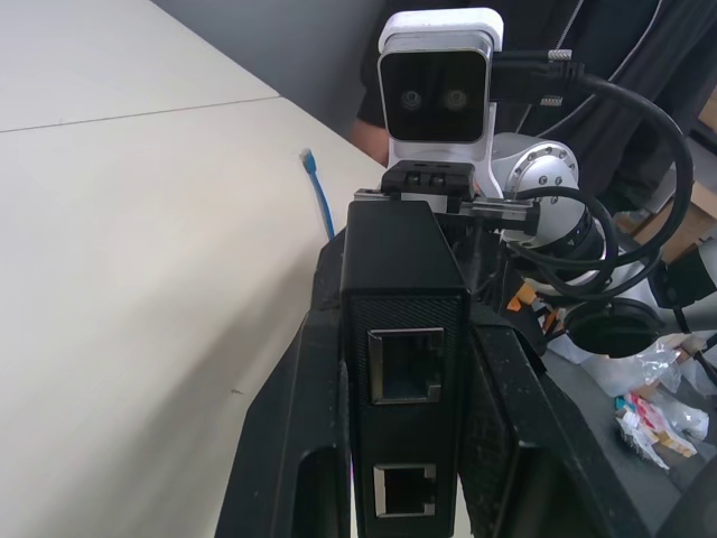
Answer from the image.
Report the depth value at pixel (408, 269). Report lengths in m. 0.077
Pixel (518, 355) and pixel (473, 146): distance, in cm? 13.7
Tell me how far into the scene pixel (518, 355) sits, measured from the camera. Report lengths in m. 0.070
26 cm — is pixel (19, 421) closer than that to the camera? Yes.
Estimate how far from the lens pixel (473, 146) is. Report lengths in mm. 188
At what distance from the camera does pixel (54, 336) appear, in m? 0.211
